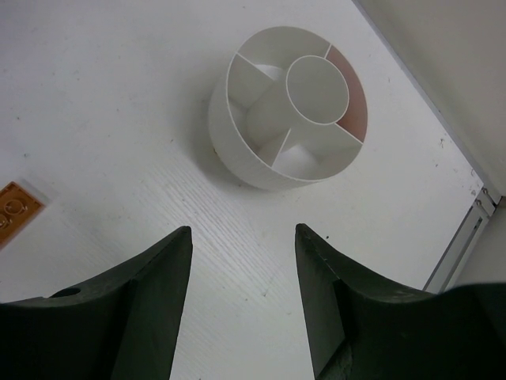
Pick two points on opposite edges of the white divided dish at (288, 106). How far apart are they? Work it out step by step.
True span ≈ 15.8 cm
Edges: (250, 184), (330, 44)
Span in the image = √((330 - 250)² + (184 - 44)²) = 161 px
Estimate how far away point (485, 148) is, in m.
0.516
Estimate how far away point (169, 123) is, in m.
0.330
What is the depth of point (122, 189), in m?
0.304
